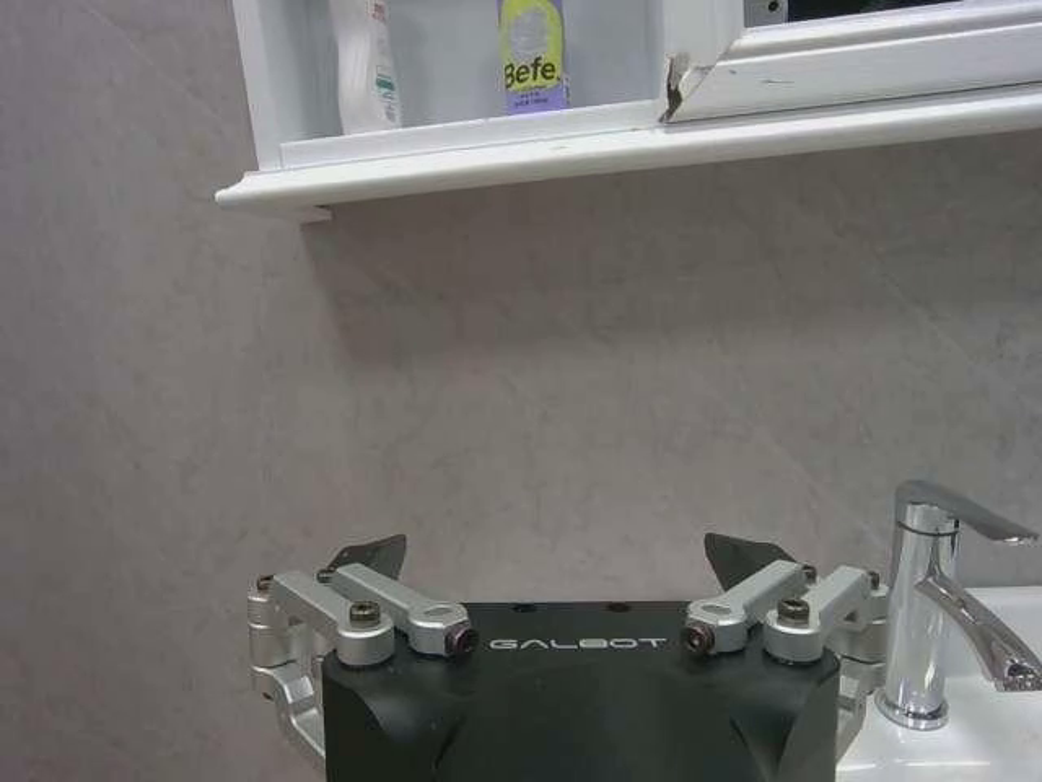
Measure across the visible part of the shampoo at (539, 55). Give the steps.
Actual size ≈ 4.2 cm
Edge pixels: (501, 57), (564, 54)
Size in pixels = √((564 − 501)² + (57 − 54)²) = 63 px
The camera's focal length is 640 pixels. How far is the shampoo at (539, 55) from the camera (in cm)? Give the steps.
Distance from the camera = focal length × actual size / size in pixels = 640 × 4.2 / 63 = 42.7 cm
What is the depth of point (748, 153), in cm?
39.4
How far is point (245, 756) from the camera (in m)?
0.64
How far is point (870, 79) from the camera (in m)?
0.38
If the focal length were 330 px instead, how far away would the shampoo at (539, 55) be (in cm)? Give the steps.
Distance from the camera = focal length × actual size / size in pixels = 330 × 4.2 / 63 = 22.0 cm
